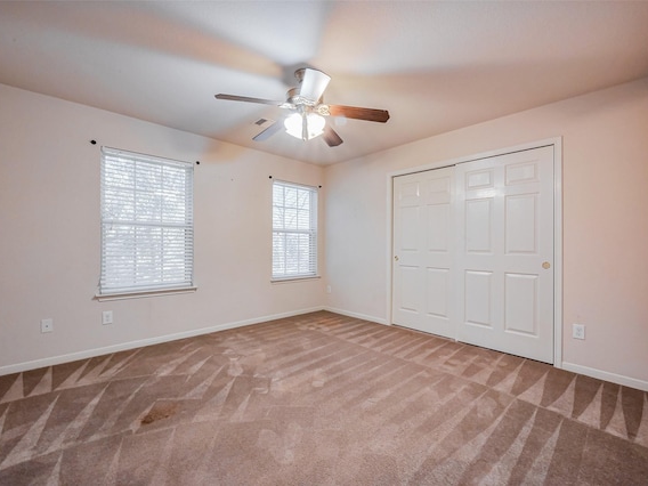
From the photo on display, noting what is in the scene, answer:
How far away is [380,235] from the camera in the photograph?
4219 mm

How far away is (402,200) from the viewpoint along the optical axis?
157 inches

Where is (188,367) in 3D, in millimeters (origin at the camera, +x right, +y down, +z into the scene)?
(-1212, 1127, 2726)

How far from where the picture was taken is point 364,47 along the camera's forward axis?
1.99 meters

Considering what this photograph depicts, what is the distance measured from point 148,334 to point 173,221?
1.29 meters

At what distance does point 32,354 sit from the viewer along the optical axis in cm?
271

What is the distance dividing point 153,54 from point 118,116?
137 cm

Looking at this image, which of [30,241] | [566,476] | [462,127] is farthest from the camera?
[462,127]

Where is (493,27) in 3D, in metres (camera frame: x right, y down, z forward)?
(1.03, -1.30, 1.78)

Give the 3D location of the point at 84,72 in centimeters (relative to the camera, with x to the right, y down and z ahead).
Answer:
(-185, -133, 238)

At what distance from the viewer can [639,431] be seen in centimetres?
173

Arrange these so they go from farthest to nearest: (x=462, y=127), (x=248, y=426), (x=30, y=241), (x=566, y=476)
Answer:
1. (x=462, y=127)
2. (x=30, y=241)
3. (x=248, y=426)
4. (x=566, y=476)

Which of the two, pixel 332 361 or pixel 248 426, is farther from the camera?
pixel 332 361

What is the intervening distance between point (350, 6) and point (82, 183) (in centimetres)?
290

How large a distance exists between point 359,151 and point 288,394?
322 cm

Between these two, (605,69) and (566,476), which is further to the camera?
(605,69)

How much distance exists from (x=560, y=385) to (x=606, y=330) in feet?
2.03

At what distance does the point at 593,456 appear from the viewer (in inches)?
60.7

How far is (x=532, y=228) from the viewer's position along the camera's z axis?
2840 mm

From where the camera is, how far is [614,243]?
238cm

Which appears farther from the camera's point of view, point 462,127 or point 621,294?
point 462,127

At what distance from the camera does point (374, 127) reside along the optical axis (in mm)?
3325

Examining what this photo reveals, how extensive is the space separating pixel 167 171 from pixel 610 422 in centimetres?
444
